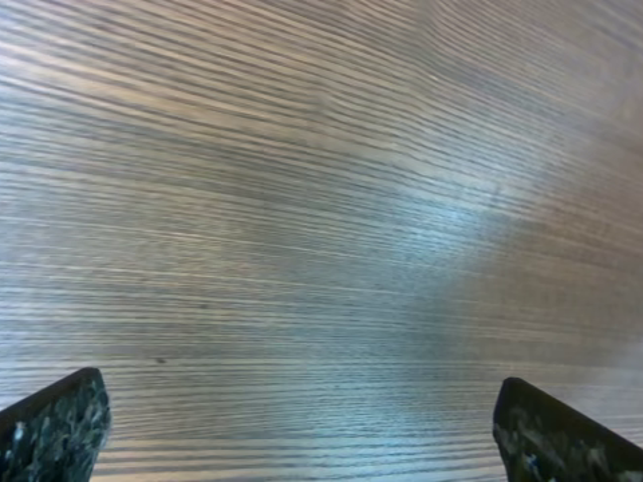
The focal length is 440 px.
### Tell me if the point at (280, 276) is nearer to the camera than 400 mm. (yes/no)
Yes

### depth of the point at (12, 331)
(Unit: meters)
Around 0.140 m.

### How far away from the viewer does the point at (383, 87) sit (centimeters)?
Somewhere near 17.7 cm.

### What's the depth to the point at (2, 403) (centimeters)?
About 14.3 cm.

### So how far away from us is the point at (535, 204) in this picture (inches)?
About 9.0 in from the camera.

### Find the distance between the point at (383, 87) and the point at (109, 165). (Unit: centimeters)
I'd say 10.8 cm.

